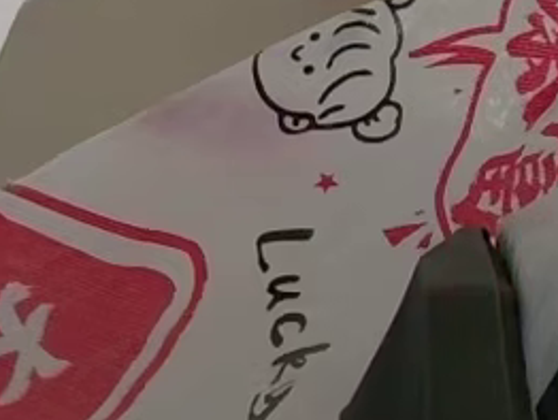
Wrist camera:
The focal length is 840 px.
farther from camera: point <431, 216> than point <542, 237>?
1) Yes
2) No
1) Yes

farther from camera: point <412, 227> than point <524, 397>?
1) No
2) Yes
2) Yes

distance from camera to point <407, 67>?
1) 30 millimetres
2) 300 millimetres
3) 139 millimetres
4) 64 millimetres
3) 139 millimetres

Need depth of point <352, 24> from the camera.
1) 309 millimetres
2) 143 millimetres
2) 143 millimetres

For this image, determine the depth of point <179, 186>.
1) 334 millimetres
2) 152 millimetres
2) 152 millimetres

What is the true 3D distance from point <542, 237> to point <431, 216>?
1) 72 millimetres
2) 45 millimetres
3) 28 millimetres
2) 45 millimetres

